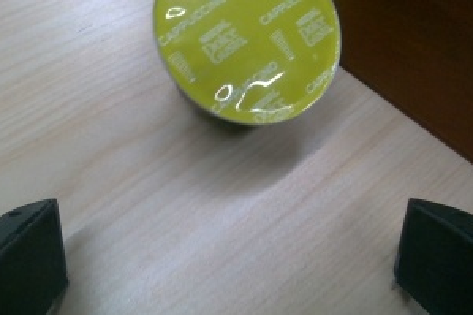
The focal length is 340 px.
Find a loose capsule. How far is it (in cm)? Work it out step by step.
Location: (247, 54)
Endpoints: (165, 62), (337, 62)
Size in pixels = 337 - 165 = 172 px
Real size ~ 5.0 cm
Depth = focal length * real size / size in pixels = 340 * 5.0 / 172 = 9.9 cm
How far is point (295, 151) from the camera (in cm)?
12.0
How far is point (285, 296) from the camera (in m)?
0.10
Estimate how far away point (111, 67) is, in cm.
13.6
